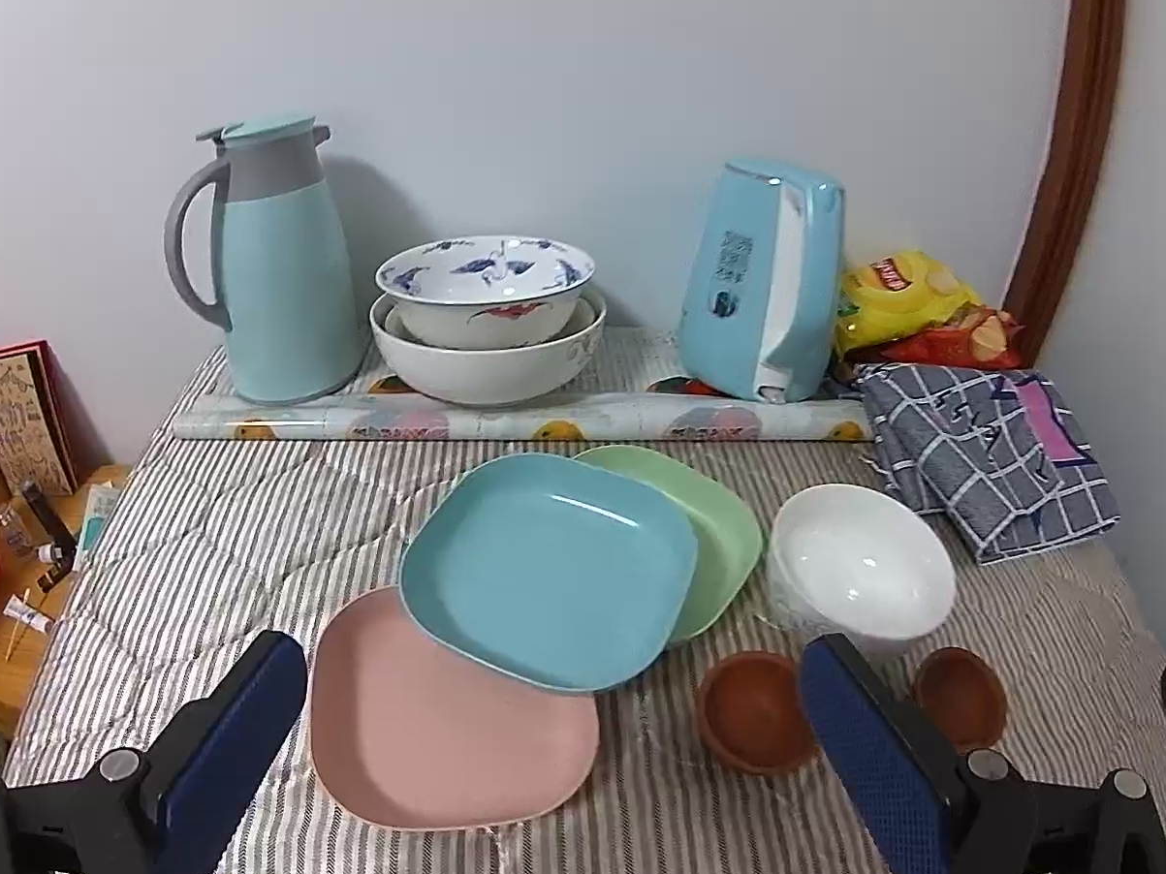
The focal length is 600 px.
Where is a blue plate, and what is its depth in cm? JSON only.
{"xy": [553, 571], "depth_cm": 32.6}
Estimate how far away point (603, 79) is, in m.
0.454
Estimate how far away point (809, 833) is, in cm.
24.5
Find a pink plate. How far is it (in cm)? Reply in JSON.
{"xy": [419, 736], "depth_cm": 28.3}
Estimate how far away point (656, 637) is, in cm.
27.5
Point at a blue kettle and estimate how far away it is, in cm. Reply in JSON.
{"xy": [296, 334], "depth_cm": 45.3}
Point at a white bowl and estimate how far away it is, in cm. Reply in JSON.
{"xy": [855, 562], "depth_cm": 35.5}
